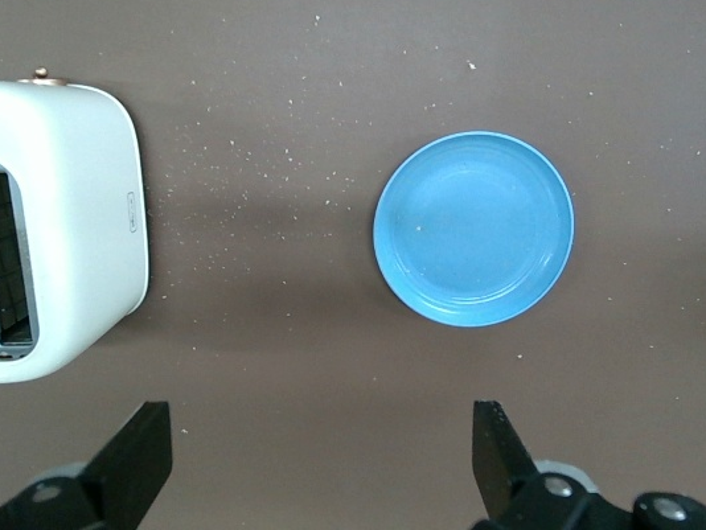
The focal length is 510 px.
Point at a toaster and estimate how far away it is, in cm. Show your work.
Location: (36, 160)
Edge pixels: (39, 83), (39, 376)
Size in pixels = 376 - 83 = 293 px
Real size ~ 21.6 cm
Depth = focal length * real size / size in pixels = 510 * 21.6 / 293 = 37.6 cm
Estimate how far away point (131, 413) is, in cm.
56.1
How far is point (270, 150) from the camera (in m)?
0.506
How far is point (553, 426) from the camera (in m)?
0.576
